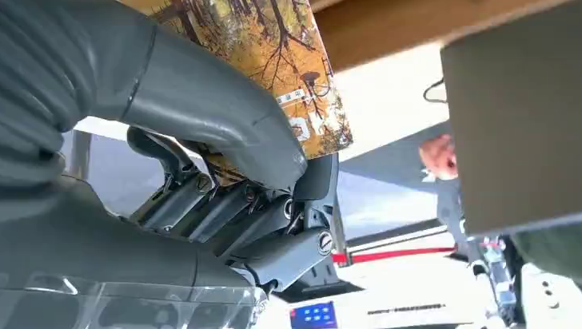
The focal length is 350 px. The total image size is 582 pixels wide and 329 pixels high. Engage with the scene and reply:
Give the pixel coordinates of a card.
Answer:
(277, 46)

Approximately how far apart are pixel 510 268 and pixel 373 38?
2.085 metres

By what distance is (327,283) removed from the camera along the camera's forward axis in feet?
4.868

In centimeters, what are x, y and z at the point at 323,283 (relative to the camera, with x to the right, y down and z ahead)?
(14.0, 51.2, 146.5)

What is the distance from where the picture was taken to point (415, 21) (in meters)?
0.187

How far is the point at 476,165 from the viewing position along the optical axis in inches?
9.04

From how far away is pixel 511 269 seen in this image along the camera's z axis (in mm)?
1812

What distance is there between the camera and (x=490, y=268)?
6.126 feet

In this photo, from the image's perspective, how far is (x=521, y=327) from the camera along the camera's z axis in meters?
1.719

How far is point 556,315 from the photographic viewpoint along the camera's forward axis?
1583 millimetres

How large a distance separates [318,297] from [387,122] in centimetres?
102.6

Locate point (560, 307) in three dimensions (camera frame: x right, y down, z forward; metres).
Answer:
(1.295, 0.689, 1.575)

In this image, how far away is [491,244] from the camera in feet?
6.253

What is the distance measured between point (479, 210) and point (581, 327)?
1.927m
